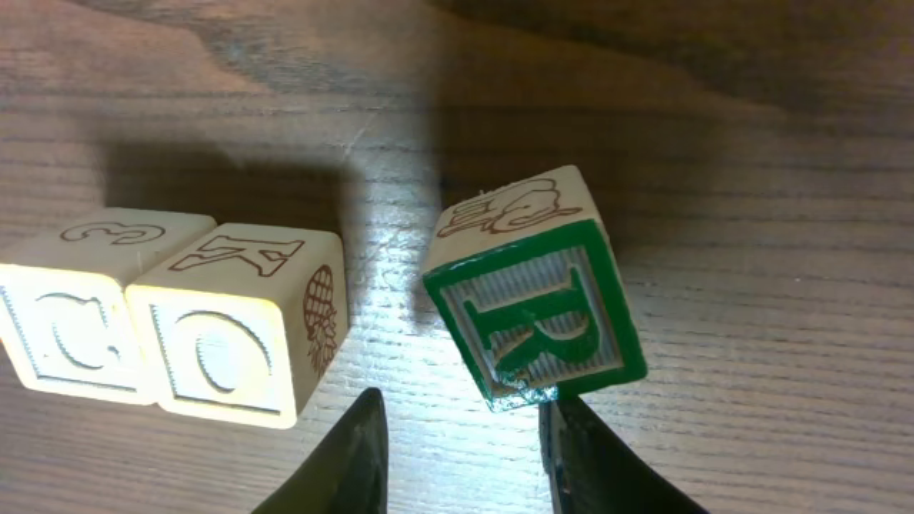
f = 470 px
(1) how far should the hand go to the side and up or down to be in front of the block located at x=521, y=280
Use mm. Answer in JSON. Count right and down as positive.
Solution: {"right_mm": 11, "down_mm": -39}
